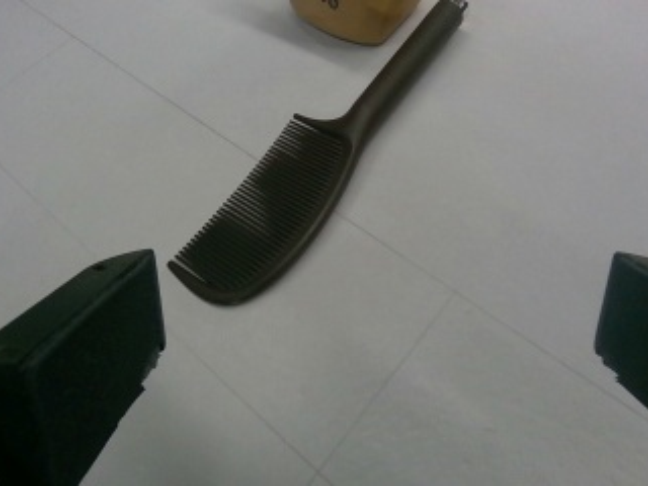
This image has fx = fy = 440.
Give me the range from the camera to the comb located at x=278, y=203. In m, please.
0.219
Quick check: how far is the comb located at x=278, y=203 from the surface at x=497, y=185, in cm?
10.8
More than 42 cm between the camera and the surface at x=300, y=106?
nope
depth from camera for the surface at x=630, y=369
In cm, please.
8.3
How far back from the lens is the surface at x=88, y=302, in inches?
2.7
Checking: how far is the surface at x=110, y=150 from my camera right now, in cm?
25.4
